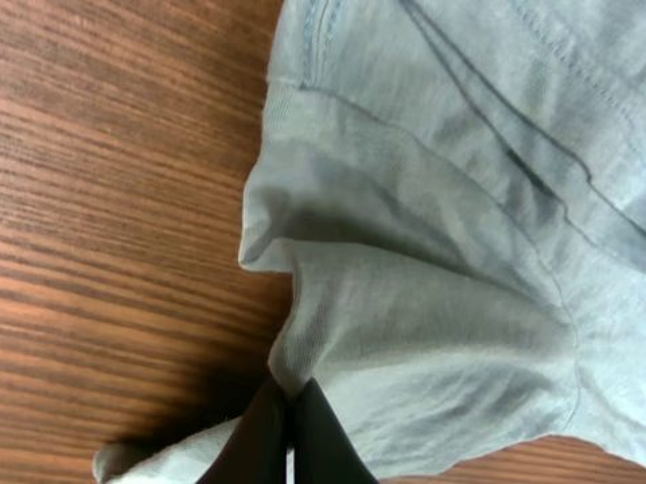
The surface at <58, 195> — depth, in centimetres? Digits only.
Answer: 10.0
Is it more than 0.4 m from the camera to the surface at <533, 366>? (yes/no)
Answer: No
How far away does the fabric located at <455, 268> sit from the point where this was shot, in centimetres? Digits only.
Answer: 14.7
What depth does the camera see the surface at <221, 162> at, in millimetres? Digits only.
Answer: 107
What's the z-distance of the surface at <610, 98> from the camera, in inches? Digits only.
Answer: 5.0
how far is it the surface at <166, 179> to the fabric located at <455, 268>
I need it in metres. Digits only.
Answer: 0.095
